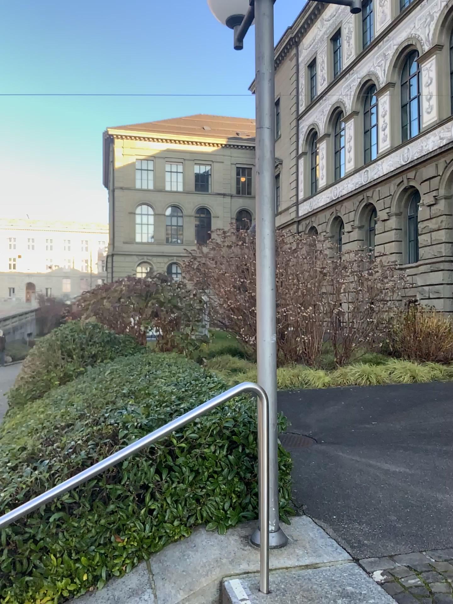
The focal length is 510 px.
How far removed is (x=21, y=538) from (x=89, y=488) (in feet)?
1.53

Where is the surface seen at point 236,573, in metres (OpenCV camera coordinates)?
(0.05, 1.39, 2.54)

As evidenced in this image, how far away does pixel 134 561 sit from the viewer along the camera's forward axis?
295cm

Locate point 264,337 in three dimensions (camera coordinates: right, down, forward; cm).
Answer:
(22, 24, 286)

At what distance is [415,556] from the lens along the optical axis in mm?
2654

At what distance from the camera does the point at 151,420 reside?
3555 mm

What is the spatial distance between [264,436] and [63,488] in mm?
942

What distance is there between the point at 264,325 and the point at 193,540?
132 cm

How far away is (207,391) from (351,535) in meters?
1.50

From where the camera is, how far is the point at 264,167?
2.80 m

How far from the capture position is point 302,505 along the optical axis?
3.43m

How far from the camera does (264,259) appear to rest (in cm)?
287

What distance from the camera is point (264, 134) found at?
2.76 metres

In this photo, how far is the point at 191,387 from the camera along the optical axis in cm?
404

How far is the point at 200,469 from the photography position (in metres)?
3.17

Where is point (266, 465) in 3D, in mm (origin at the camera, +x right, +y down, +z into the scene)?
(194, 801, 2391)

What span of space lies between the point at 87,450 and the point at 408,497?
2.22m
